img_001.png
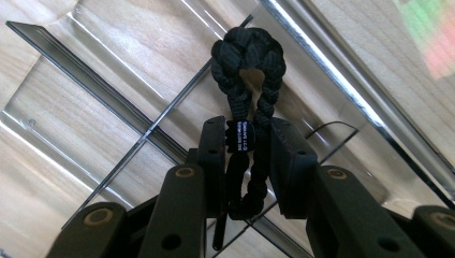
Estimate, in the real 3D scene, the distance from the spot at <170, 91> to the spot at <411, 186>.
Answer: Approximately 0.134 metres.
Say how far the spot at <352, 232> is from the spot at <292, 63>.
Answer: Approximately 0.077 metres.
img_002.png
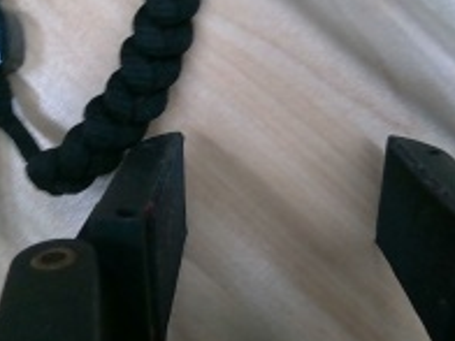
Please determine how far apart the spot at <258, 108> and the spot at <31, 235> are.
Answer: Approximately 0.057 metres.
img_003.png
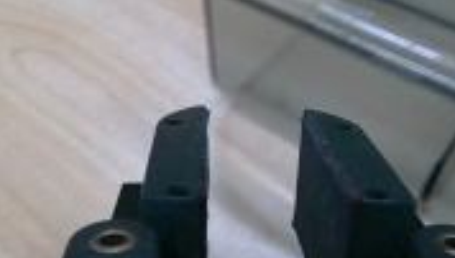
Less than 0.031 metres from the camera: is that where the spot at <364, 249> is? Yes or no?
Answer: No.
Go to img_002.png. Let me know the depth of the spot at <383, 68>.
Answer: Approximately 0.106 metres.
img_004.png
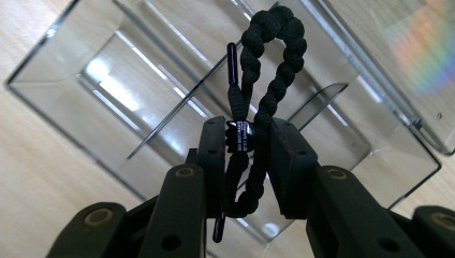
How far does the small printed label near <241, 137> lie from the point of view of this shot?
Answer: Approximately 0.096 metres.
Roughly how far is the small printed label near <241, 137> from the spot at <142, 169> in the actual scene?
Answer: Approximately 0.096 metres.
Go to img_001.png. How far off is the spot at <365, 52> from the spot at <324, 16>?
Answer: Approximately 0.025 metres.
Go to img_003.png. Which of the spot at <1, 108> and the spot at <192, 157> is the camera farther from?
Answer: The spot at <1, 108>.
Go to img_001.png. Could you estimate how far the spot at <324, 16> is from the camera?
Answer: Approximately 0.101 metres.
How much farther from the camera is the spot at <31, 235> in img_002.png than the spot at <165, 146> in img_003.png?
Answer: 0.025 metres.
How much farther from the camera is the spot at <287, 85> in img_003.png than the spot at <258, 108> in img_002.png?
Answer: 0.029 metres.
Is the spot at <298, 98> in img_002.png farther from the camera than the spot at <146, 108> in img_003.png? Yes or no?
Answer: No.
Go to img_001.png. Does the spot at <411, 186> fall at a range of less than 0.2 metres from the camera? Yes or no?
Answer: Yes.
